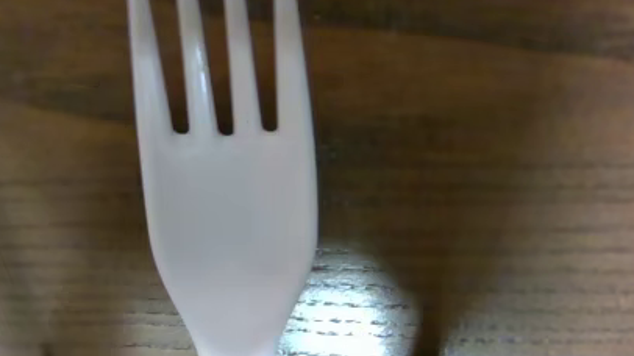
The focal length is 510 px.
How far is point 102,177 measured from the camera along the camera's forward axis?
7.6cm

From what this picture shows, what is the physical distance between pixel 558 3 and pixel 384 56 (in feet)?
0.076

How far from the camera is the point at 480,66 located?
0.245ft

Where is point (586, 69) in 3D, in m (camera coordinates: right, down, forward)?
(0.037, -0.015, 0.076)

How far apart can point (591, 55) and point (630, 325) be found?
0.049 meters

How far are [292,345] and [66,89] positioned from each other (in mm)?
57

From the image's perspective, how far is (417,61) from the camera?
74 mm

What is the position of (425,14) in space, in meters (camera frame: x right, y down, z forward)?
(0.014, -0.022, 0.072)

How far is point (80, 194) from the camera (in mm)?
77

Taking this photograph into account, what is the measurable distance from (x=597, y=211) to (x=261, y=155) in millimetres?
53

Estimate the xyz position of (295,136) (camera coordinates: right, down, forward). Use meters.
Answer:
(-0.003, -0.006, 0.075)

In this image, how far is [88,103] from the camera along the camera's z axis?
2.82 inches

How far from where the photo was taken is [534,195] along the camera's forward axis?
83mm

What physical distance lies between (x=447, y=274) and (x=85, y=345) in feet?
0.216

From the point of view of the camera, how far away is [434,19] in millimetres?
72

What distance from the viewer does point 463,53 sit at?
0.243 ft

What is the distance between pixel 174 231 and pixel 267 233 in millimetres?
15

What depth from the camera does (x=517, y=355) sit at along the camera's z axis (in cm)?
9.4
